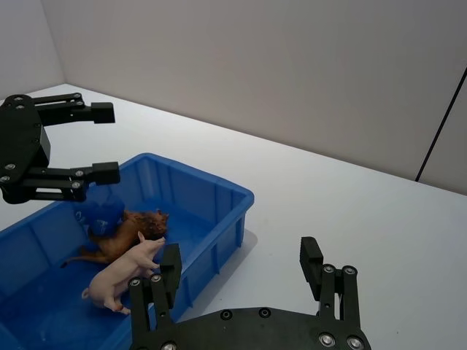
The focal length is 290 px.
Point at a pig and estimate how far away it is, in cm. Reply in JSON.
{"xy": [106, 288], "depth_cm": 26.8}
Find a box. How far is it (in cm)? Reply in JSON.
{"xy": [44, 313], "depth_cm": 27.7}
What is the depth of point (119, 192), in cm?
37.1
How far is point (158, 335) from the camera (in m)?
0.109
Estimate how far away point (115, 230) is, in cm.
33.8
